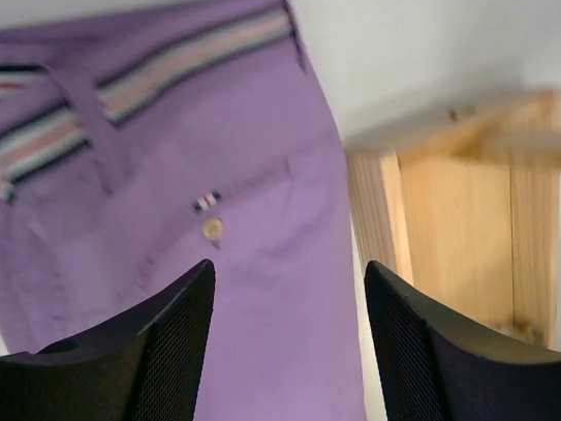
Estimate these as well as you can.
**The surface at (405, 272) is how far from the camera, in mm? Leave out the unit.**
326

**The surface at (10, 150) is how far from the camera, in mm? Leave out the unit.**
216

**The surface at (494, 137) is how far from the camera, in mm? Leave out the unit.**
335

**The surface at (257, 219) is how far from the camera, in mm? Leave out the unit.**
288

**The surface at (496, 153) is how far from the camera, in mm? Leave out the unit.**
315

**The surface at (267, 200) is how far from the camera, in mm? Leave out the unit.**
287

